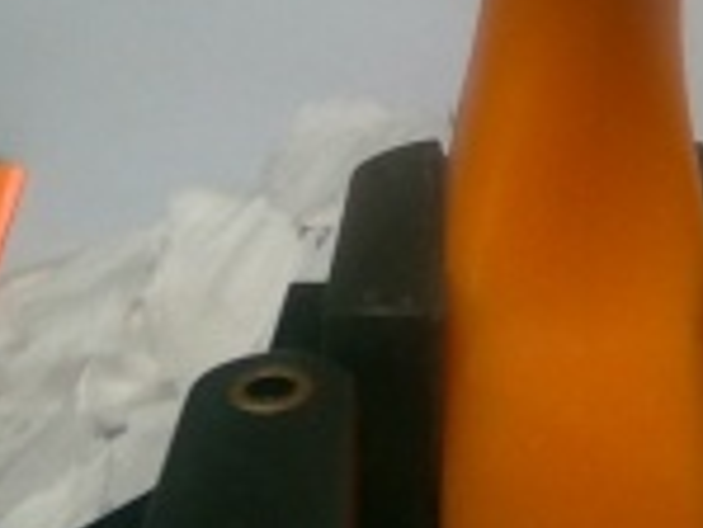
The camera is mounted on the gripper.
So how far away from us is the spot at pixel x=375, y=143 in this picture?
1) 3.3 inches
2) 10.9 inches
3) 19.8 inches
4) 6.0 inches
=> 2
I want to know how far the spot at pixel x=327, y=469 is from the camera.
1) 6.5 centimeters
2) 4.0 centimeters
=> 1
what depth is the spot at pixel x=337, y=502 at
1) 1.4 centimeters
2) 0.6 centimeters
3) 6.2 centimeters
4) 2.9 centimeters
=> 3
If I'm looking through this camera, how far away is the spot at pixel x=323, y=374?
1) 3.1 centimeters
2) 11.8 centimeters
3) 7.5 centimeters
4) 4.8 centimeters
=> 3
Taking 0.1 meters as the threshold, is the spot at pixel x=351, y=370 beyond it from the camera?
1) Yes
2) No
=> 2
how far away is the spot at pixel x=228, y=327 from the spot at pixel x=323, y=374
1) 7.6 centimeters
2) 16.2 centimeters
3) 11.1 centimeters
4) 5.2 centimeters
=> 2
